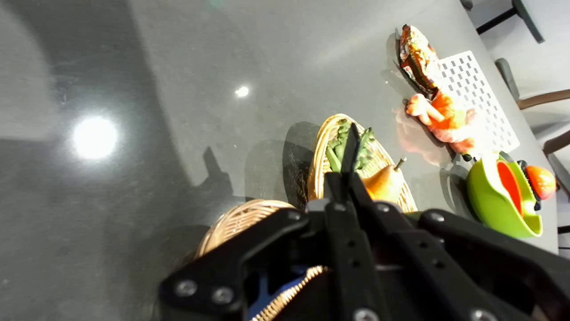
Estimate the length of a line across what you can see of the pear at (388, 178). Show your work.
Actual size ≈ 3.5 cm
Edges: (383, 168), (398, 197)
Size in the image = sqrt((398 - 383)^2 + (197 - 168)^2) = 33 px
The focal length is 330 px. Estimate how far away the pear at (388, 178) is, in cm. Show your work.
Distance from the camera = focal length * actual size / size in the image = 330 * 3.5 / 33 = 35.0 cm
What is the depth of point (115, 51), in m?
0.294
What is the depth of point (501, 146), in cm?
83.2
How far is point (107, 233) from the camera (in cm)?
24.0
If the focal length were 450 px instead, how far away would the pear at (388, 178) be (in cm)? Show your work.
Distance from the camera = focal length * actual size / size in the image = 450 * 3.5 / 33 = 47.7 cm
